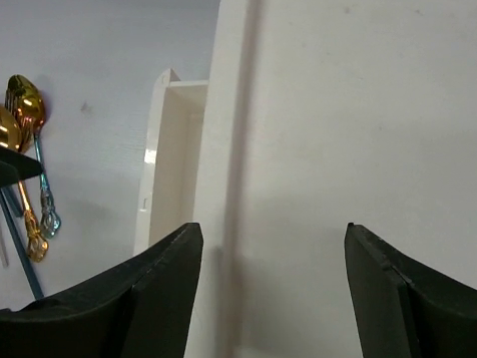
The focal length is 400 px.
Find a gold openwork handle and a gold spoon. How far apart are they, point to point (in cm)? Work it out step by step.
Gold openwork handle: pixel (37, 244), depth ≈ 44.6 cm
Gold spoon: pixel (24, 98), depth ≈ 46.4 cm
Difference in the image plane ≈ 17.1 cm
Depth difference = 46.4 − 44.6 = 1.8 cm
Distance = √(difference in the image plane² + depth difference²) = √(17.1² + 1.8²) = 17.2 cm
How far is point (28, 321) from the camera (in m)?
0.048
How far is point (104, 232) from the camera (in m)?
0.436
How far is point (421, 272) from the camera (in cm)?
9.3
